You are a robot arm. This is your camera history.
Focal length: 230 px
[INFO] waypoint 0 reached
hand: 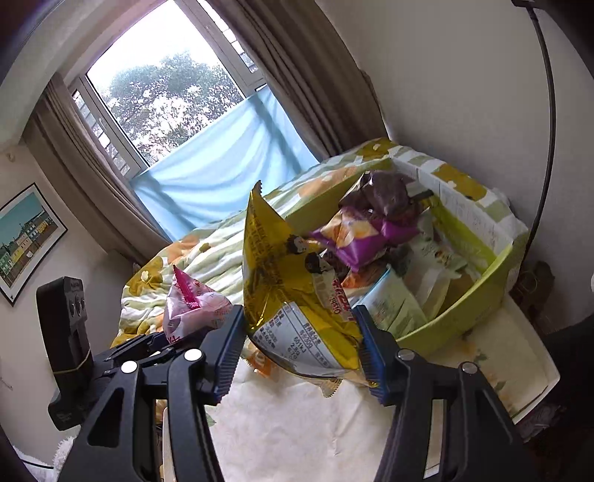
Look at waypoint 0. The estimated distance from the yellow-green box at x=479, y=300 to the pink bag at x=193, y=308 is 25.9 cm.
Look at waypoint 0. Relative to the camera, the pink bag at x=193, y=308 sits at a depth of 15.8 cm.
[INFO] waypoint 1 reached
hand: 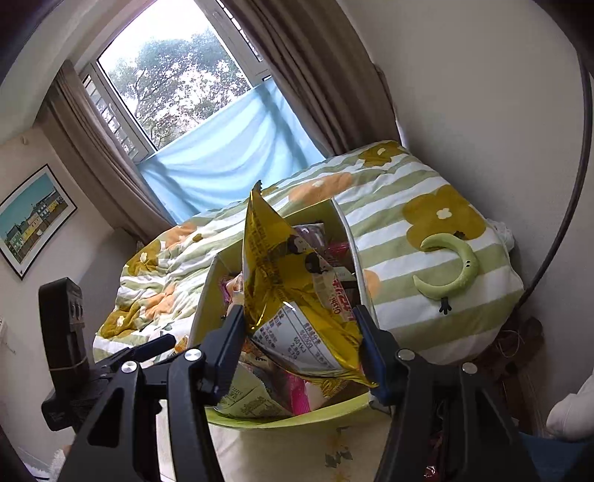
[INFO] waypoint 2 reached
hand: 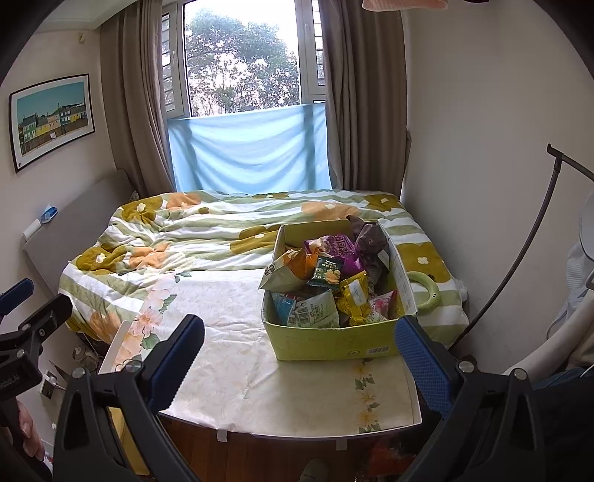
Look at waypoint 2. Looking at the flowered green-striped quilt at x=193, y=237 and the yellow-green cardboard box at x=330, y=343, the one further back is the flowered green-striped quilt.
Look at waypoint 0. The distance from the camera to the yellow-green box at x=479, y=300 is 16.5 cm.
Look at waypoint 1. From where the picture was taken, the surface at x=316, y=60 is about 84.5 cm away.
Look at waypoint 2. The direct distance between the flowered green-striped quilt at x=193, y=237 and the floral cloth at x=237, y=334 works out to 76.8 cm.
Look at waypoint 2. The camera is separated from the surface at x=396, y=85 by 98.5 cm.
